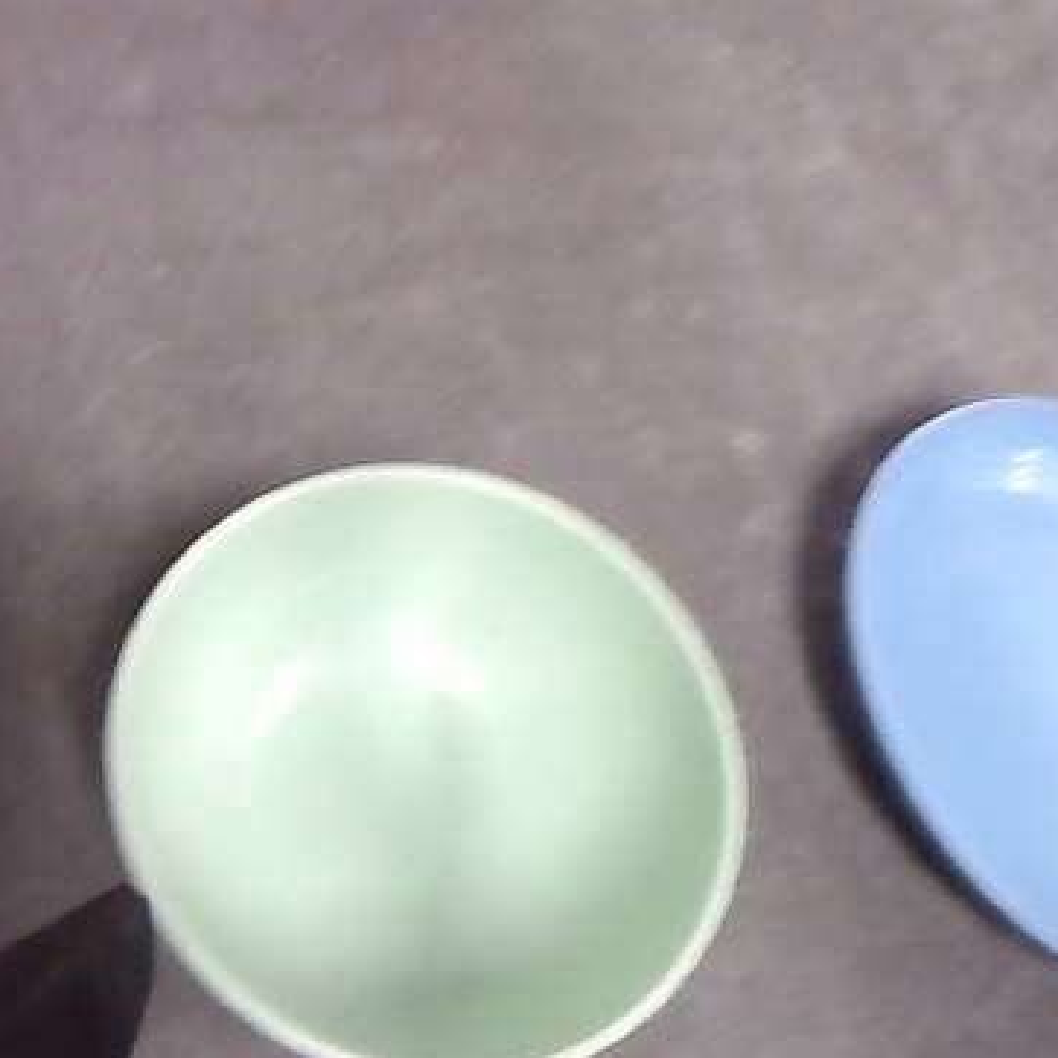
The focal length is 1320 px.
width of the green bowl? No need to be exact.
Close to 14 centimetres.
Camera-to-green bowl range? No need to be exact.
That's 33 centimetres.
